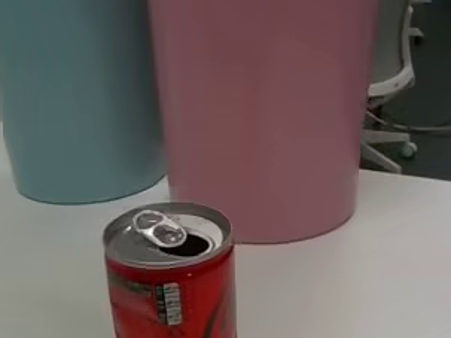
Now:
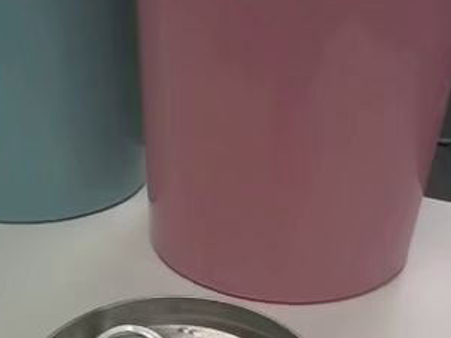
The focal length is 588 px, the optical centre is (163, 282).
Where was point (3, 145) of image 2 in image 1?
[64, 147]
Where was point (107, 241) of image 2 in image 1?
hidden
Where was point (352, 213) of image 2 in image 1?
[302, 176]
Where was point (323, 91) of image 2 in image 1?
[272, 97]
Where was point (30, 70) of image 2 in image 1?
[82, 94]
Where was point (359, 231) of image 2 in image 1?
[309, 188]
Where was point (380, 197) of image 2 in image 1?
[321, 164]
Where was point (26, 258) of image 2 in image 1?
[83, 225]
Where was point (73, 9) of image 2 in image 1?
[110, 50]
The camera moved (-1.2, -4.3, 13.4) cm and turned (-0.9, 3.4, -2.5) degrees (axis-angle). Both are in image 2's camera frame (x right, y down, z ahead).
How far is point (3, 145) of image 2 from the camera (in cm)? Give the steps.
Match in image 1: (64, 147)
Lens distortion: small
With the camera's turn undone = (64, 147) rotated by (0.9, -3.4, 2.5) degrees = (34, 131)
Disparity in x = 34 - 3 = 31 px
Pixels from centre = 34 - 163 = -129 px
Depth = (focal length · move right - pixels from centre · move ahead) / disparity = (588 · (-1.2) - (-129) · 13.4) / 31 = (-705.6 - (-1728.6)) / 31 = 1023 / 31 = 33.0 cm
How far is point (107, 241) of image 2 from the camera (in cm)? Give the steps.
Match in image 1: hidden, so can't triangulate
Depth ≈ 34.4 cm
